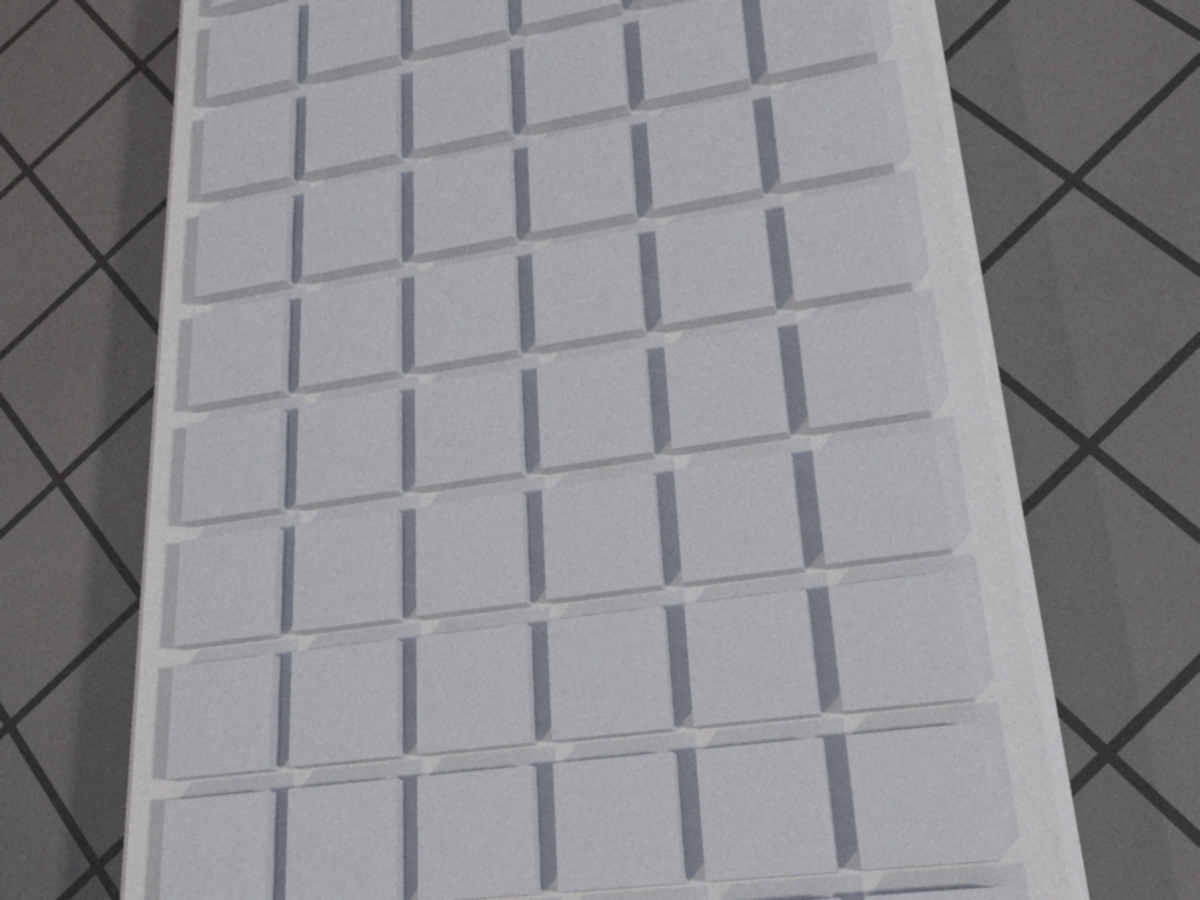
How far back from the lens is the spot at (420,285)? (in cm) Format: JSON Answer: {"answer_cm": 20.9}
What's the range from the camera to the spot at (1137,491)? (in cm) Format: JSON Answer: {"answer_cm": 18.7}
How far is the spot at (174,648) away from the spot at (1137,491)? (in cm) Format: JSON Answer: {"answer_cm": 13.9}
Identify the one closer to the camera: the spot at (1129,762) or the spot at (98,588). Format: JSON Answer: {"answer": "spot at (1129,762)"}
